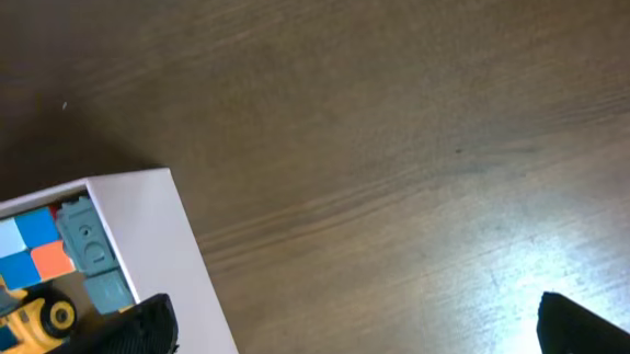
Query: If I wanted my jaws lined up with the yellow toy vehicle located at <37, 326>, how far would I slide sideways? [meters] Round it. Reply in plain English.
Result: The left-right offset of the yellow toy vehicle located at <37, 326> with respect to the end effector is 0.24 m to the left.
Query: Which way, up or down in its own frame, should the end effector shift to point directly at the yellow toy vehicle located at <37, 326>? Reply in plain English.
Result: To aim directly at the yellow toy vehicle located at <37, 326>, the end effector must shift, in its own frame, down.
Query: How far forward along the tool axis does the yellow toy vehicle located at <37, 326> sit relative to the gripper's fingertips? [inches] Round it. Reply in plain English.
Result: The forward distance from the fingertips along the gripper's pointing direction to the yellow toy vehicle located at <37, 326> is 5 in.
